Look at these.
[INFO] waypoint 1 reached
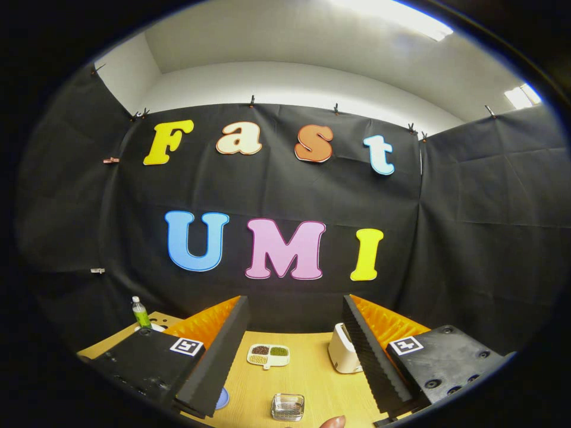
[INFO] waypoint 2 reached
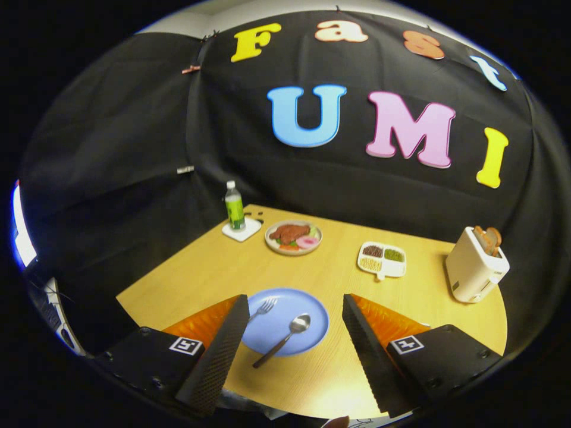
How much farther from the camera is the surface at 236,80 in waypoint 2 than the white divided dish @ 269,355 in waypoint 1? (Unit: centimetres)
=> 13.9 centimetres
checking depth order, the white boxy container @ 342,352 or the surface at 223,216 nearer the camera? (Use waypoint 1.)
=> The white boxy container @ 342,352
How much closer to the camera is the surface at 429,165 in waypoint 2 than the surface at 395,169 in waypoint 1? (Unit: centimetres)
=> 33.6 centimetres
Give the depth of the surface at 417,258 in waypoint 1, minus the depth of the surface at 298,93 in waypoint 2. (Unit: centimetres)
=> 20.5 centimetres
